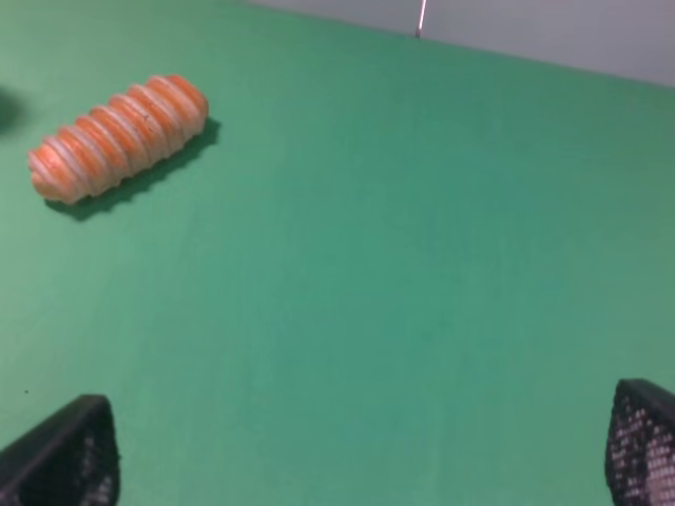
Question: How much more distant from the viewpoint is point x=532, y=33 than point x=178, y=291?
Options: 47.5 cm | 18.0 cm | 11.1 cm | 29.2 cm
Answer: 18.0 cm

Question: Distance from camera: which is greater, point x=619, y=218 or point x=54, y=316?
Options: point x=54, y=316 | point x=619, y=218
Answer: point x=619, y=218

Question: What's the difference between how far point x=442, y=33 is and how far point x=65, y=428 is from the camera?
Options: 26.8 cm | 53.7 cm
Answer: 53.7 cm

Question: I'd like the distance from the camera to point x=212, y=154.
Options: 30.8 cm | 52.4 cm
Answer: 52.4 cm

